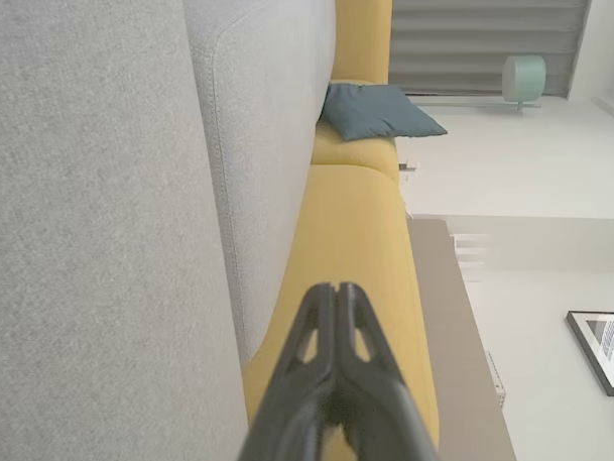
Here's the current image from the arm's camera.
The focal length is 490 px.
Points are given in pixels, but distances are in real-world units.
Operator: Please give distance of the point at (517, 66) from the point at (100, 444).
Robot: about 11.3 feet
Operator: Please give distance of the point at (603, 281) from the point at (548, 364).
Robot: about 2.2 feet
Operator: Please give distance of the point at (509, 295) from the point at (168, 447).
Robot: about 6.5 feet
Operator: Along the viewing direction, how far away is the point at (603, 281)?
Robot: about 6.9 feet
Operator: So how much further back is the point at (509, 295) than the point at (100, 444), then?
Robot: about 5.9 feet
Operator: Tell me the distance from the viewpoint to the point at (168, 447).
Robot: about 1.1 feet
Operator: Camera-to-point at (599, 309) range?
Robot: about 6.4 feet
